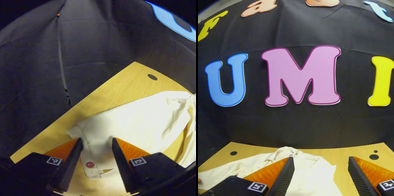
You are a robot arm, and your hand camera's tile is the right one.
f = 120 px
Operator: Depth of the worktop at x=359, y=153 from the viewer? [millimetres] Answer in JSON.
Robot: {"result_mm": 493}
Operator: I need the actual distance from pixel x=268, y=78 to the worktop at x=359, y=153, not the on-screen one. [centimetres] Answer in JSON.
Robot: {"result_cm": 66.1}
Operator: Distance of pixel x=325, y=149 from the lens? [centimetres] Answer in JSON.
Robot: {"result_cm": 60.3}
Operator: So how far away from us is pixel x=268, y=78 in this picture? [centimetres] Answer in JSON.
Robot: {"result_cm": 51.8}
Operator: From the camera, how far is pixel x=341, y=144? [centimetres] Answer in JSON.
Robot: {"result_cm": 58.3}
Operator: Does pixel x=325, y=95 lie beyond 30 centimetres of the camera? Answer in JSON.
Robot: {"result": true}
